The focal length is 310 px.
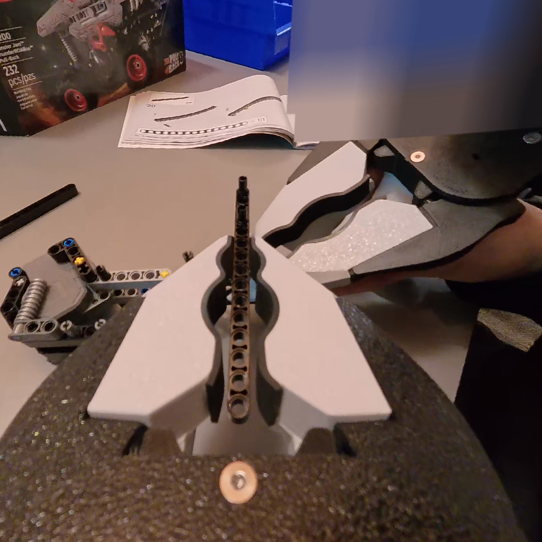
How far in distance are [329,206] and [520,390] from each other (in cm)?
17.4

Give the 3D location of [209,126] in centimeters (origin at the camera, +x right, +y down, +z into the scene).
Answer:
(-7.1, -16.3, 33.9)

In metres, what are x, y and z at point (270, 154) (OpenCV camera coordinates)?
(-0.003, -0.127, 0.333)

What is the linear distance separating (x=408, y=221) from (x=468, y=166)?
0.033 m

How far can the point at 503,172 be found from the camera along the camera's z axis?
139 mm

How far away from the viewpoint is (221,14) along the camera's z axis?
17.69 inches

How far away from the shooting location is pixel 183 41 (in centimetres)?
42.1

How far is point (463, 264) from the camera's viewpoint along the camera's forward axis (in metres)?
0.175

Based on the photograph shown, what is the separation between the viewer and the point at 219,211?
0.859 feet

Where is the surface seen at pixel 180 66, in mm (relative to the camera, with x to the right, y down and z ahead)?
(-135, -300, 437)

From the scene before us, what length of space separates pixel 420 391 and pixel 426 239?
86 millimetres

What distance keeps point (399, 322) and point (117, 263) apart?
0.202 metres

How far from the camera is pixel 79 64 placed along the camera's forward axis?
303 mm

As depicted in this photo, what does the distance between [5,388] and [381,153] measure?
230 mm

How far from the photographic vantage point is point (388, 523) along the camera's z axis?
0.156ft

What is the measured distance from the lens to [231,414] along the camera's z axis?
96 mm

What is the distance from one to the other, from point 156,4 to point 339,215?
1.237 ft

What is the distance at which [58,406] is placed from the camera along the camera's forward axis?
0.199 feet
